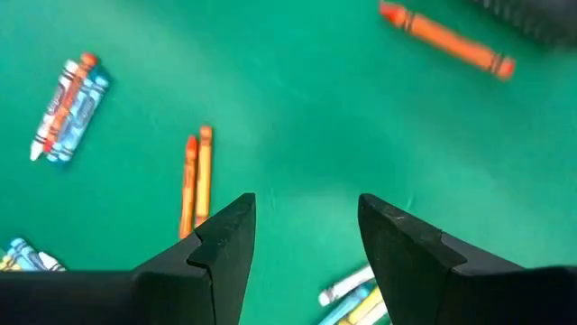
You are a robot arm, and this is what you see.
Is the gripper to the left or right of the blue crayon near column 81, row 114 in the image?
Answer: right
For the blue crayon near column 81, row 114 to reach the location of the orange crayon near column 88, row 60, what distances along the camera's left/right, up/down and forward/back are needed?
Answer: 0.009 meters to the right / 0.042 meters up / 0.005 meters back
